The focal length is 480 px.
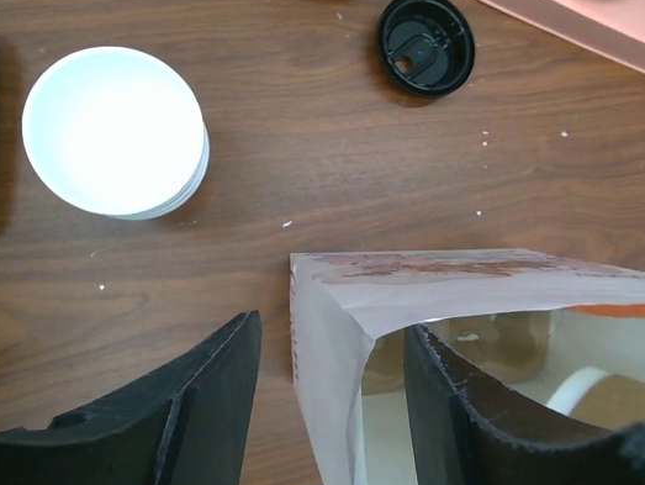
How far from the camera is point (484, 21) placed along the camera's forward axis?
427 millimetres

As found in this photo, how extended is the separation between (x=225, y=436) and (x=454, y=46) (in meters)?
0.400

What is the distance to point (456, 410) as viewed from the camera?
0.254 feet

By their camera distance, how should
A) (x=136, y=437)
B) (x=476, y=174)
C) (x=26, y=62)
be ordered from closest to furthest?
(x=136, y=437)
(x=26, y=62)
(x=476, y=174)

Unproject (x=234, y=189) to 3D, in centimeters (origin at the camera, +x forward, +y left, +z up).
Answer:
(39.6, 7.0, 4.3)

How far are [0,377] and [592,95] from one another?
1.844 feet

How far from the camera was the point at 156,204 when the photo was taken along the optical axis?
0.865 ft

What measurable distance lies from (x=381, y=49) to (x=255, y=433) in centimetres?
33.2

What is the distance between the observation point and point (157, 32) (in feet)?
1.266

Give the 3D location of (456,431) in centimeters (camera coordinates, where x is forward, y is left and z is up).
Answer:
(7.3, -2.1, -2.9)

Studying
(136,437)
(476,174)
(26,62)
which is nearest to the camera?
(136,437)

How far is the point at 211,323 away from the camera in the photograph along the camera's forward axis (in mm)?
395

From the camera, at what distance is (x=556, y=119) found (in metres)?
0.441

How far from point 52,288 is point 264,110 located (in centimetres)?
21.4

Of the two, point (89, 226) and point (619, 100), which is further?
point (619, 100)

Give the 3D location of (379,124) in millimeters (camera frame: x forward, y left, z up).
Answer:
(414, -49, 102)

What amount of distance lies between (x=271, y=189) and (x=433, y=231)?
146 millimetres

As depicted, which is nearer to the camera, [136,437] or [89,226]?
[136,437]

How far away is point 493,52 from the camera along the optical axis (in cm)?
42.9

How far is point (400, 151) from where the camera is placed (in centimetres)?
41.7

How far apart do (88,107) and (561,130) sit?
1.301 feet

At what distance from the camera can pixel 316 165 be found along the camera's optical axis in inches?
16.00
